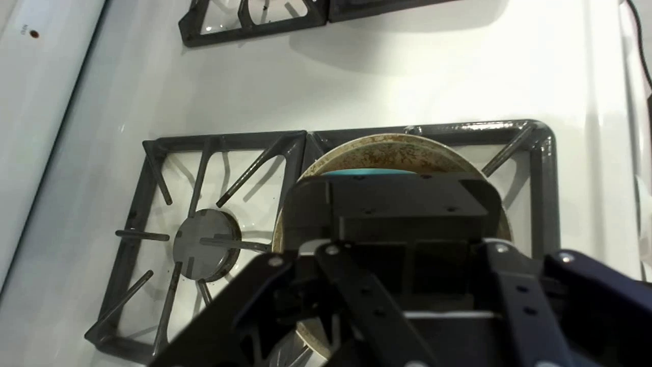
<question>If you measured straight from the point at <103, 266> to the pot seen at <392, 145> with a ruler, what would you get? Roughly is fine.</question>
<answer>402 millimeters</answer>
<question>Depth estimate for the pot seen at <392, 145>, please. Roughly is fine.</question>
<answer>281 millimeters</answer>
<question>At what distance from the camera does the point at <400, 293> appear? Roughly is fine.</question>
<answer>136 millimeters</answer>
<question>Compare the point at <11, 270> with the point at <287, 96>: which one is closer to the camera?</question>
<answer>the point at <287, 96></answer>
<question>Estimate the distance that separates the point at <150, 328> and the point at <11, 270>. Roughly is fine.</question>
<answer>274 millimeters</answer>
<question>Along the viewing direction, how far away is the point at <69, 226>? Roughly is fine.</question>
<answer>519 millimeters</answer>
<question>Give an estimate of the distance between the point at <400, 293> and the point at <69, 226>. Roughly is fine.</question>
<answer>544 millimeters</answer>
